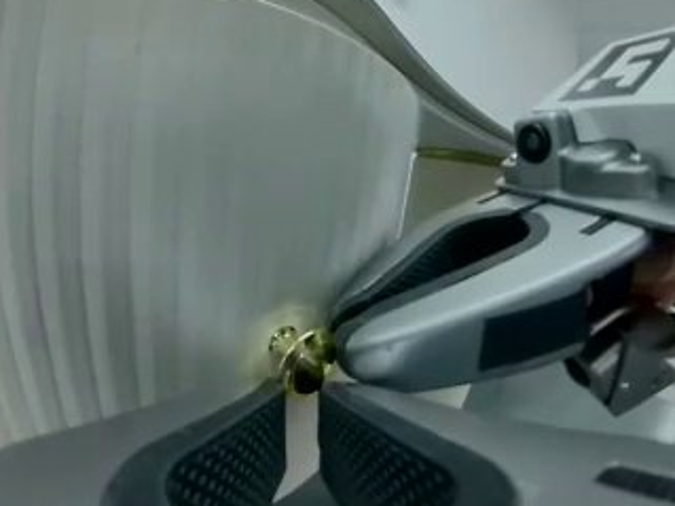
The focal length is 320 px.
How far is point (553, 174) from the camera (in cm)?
11.5
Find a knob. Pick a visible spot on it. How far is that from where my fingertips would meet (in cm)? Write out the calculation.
Where the fingertips would meet: pixel (325, 371), depth ≈ 11.0 cm
Knob: pixel (297, 356), depth ≈ 11.0 cm
Ahead = object depth - fingertip depth = 11.0 - 11.0 = 0.0 cm
Right of the fingertips ≈ -1.0 cm
Down from the fingertips ≈ -0.6 cm
Total distance = √(ahead² + right² + down²) = √(0.0² + (-1.0)² + (-0.6)²) = 1.2 cm
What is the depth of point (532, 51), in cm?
144.3
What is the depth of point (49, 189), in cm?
8.1
